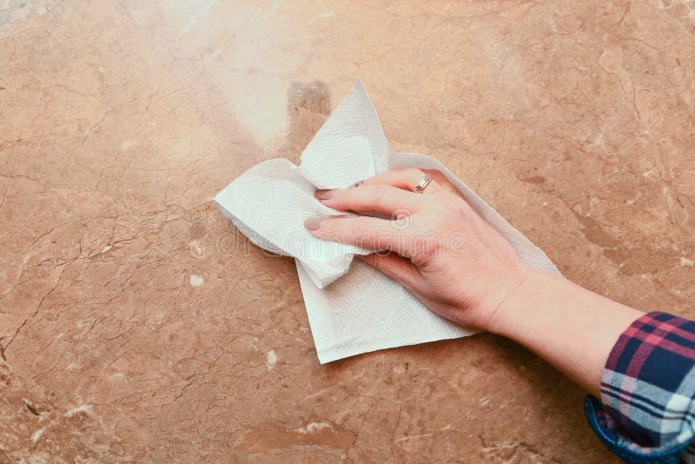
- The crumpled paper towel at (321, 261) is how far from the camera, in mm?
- 470 mm.
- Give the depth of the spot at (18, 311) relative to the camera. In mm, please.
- 487 mm.
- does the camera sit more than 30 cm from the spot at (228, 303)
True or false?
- True.
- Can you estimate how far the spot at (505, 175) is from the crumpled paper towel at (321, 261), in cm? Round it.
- 15 cm.
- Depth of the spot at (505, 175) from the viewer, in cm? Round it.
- 51 cm.
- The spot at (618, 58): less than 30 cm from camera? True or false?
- False.
